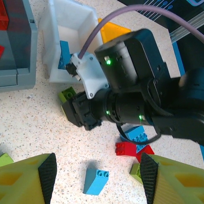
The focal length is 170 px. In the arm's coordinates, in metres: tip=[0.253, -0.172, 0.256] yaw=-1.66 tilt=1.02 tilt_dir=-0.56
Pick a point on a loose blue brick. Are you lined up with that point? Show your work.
Loose blue brick: at (96, 181)
Spot straight below the gripper: (13, 166)
Gap right in the image ≈ 0.149 m
Gap up in the image ≈ -0.026 m
Image right, in the arm's axes = (cos(yaw), sin(yaw)) = (cos(-1.66), sin(-1.66)) = (-0.089, -0.996)
Image up, in the arm's axes = (-sin(yaw), cos(yaw)) = (0.996, -0.089)
Move = gap right * image right + gap up * image up = 0.149 * (-0.089, -0.996) + (-0.026) * (0.996, -0.089) = (-0.039, -0.146) m
New position = tip + move = (0.253, -0.172) + (-0.039, -0.146) = (0.214, -0.318) m
Distance to move = sqrt((-0.039)^2 + (-0.146)^2) = 0.151 m
Lined up (within 0.02 m)? 0.151 >= 0.02, so no
